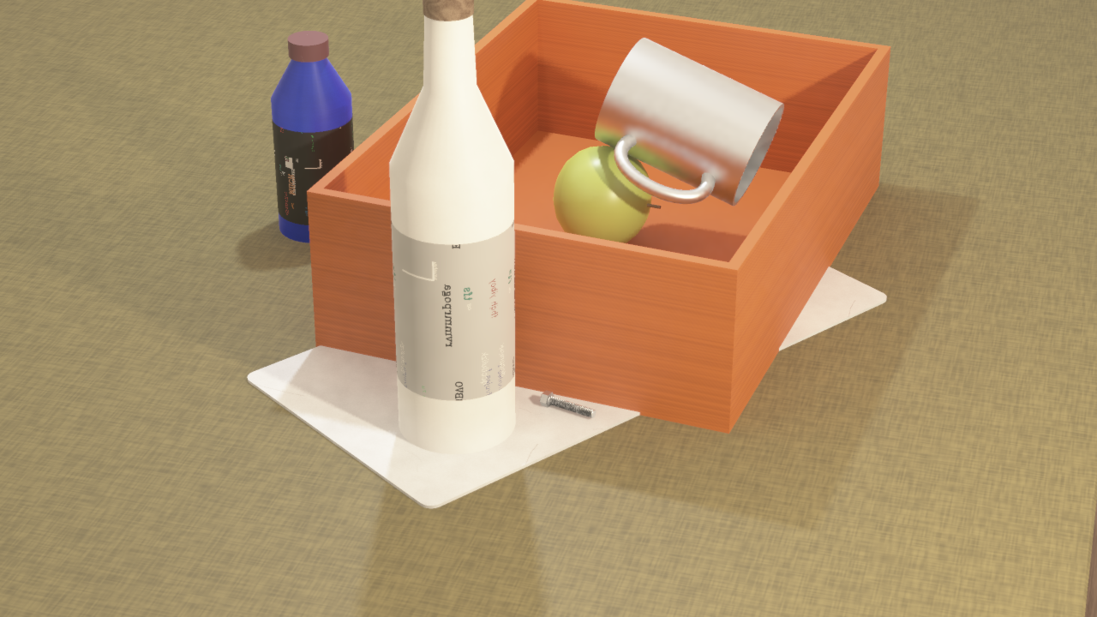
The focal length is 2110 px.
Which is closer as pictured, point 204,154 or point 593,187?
point 593,187

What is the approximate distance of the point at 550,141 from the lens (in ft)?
5.783

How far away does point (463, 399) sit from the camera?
1.325 meters

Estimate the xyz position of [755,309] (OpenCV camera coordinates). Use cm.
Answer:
(13.5, 0.1, 137.7)

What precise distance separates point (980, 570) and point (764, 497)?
0.466 ft

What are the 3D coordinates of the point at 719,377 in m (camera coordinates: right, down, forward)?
(0.110, 0.044, 1.354)

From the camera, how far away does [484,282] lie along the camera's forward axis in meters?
1.291

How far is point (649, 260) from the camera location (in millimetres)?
1334

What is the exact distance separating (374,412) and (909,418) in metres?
0.351

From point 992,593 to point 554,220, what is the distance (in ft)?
1.761

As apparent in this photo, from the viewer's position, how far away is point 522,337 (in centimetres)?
139.8

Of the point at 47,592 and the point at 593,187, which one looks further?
the point at 593,187

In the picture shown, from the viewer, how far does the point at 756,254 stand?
1.351 metres

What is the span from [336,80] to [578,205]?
0.665ft

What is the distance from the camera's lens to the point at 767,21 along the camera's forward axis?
201.2 centimetres

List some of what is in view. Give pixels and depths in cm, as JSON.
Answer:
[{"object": "bottle", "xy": [453, 252], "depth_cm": 127.4}, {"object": "bolt", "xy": [565, 404], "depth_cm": 138.6}]

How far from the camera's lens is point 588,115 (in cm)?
175.7

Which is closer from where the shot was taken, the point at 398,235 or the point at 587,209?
the point at 398,235
